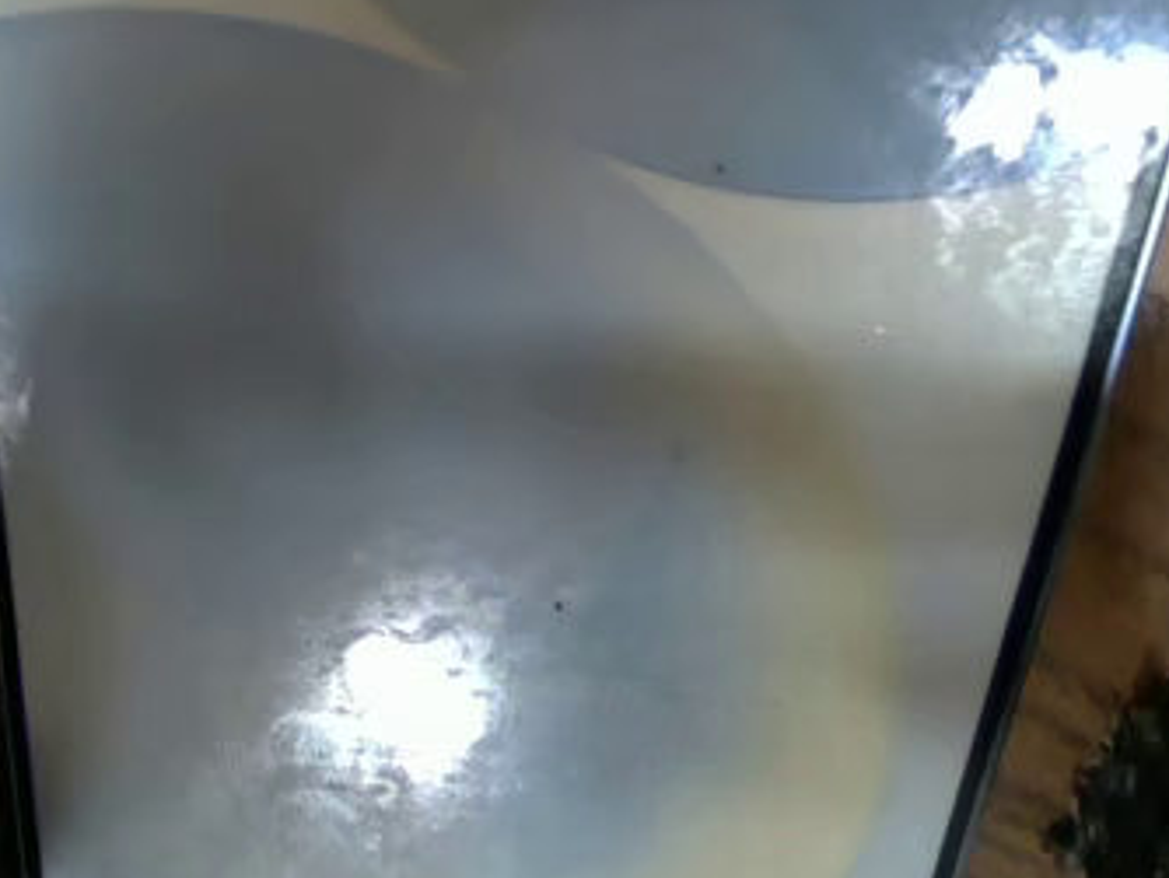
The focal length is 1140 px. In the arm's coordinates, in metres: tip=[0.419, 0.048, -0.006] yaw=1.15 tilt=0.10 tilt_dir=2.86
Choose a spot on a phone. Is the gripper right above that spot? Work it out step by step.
Phone: at (565, 113)
Spot straight below the gripper: (569, 767)
Gap right in the image: about 0.000 m
Gap up in the image: about 0.055 m
Image right, in the arm's axes = (cos(yaw), sin(yaw)) = (cos(1.15), sin(1.15)) = (0.408, 0.913)
Image up, in the arm's axes = (-sin(yaw), cos(yaw)) = (-0.913, 0.408)
Move = gap right * image right + gap up * image up = 0.000 * (0.408, 0.913) + 0.055 * (-0.913, 0.408) = (-0.050, 0.022) m
Target = tip + move = (0.419, 0.048) + (-0.050, 0.022) = (0.369, 0.070) m
Distance to move = sqrt((-0.050)^2 + 0.022^2) = 0.055 m
Lined up (within 0.02 m)? 0.055 >= 0.02, so no
